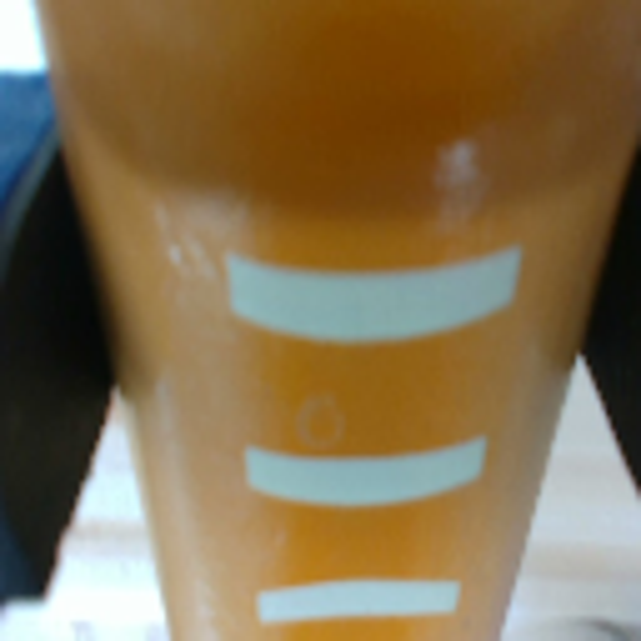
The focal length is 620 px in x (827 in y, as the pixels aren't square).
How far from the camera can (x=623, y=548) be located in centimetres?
38.8

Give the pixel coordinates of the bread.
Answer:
[338, 328]

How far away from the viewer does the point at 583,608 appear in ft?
1.38

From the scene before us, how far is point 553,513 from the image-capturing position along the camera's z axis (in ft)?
1.21

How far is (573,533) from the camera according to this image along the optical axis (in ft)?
1.25

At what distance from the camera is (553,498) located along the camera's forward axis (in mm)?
362
